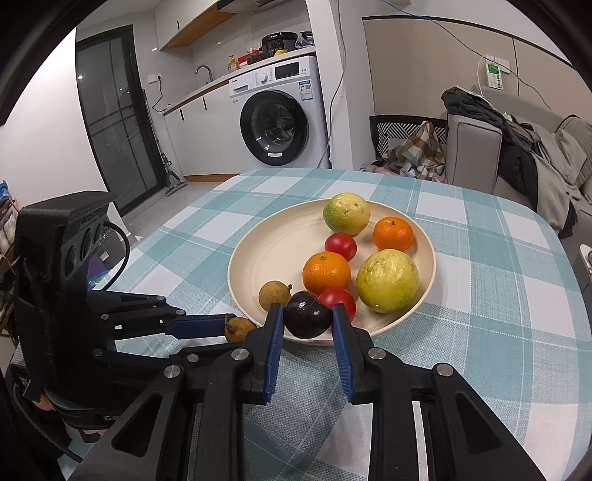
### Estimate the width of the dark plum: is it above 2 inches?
No.

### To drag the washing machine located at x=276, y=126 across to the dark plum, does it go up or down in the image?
Down.

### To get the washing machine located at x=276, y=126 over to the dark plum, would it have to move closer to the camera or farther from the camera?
Closer.

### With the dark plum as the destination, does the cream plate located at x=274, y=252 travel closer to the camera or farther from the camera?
Closer.

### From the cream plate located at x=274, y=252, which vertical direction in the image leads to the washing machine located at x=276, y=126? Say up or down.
Up.

